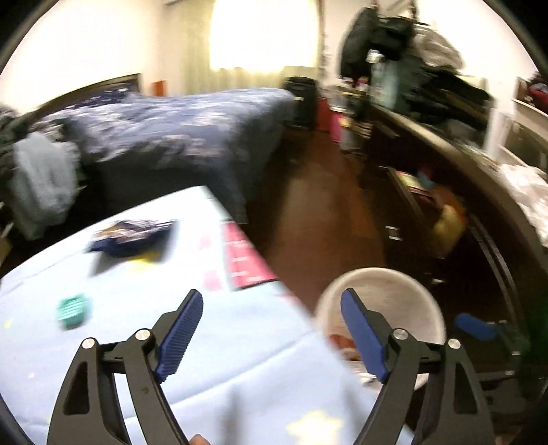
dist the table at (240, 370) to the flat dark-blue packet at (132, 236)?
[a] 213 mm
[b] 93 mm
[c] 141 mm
[a]

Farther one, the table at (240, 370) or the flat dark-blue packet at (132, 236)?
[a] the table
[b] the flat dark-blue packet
[b]

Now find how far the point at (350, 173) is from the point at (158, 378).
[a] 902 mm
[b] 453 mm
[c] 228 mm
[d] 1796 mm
[d]

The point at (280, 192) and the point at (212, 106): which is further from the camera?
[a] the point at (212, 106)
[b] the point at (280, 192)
[b]

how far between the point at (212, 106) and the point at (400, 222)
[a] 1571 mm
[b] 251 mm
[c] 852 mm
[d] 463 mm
[c]

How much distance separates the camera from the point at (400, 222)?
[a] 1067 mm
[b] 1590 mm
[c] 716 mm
[c]

